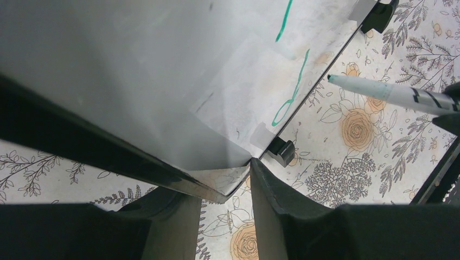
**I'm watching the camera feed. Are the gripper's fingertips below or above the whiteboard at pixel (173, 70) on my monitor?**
Below

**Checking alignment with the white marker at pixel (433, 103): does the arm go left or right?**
Right

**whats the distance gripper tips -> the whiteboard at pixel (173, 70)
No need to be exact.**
About 11 cm

